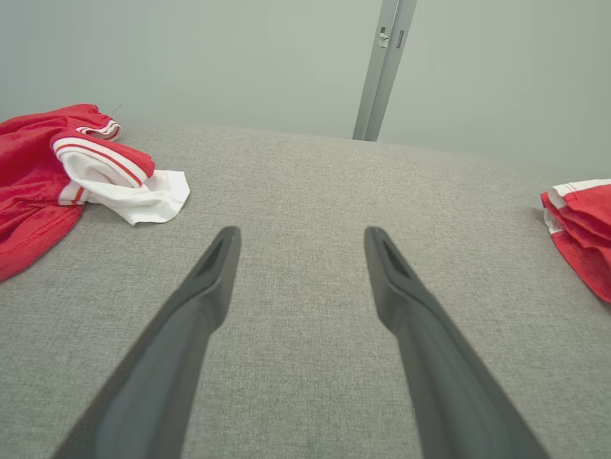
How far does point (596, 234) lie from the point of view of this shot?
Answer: 10.9 in
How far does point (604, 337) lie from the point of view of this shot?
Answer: 9.1 in
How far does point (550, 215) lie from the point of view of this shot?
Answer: 13.0 in
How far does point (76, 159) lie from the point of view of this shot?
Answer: 8.7 in
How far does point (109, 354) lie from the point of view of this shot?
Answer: 6.9 in
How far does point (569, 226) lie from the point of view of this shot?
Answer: 11.8 in
